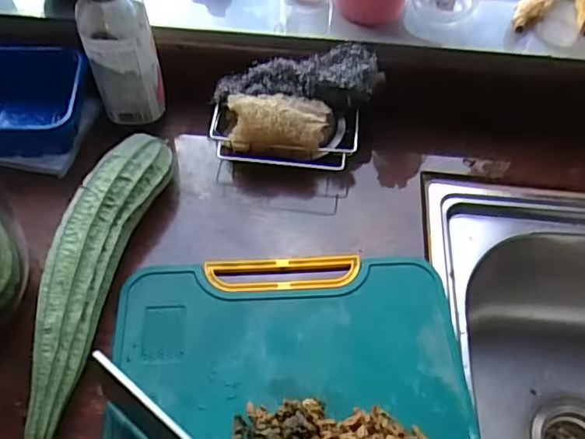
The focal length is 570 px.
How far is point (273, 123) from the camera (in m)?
0.563
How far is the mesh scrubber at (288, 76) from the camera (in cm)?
59.1
